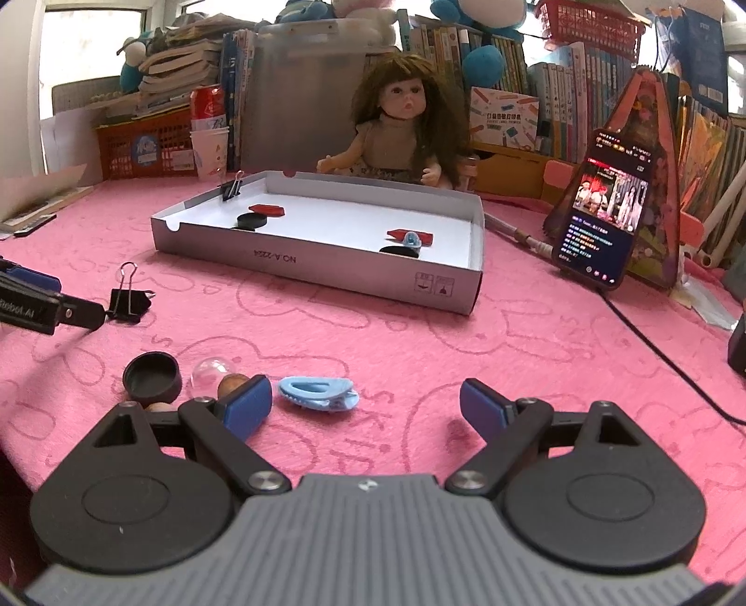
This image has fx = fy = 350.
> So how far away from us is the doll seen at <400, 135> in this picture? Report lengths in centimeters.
47.2 centimeters
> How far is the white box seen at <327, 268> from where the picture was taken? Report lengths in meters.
0.252 meters
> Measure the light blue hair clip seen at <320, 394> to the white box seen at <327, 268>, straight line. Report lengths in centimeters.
11.7 centimeters
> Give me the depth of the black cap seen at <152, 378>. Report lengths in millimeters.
158 millimeters
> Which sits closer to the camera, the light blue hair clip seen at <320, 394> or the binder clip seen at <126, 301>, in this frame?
the light blue hair clip
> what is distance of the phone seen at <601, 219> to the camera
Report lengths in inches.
11.2 inches
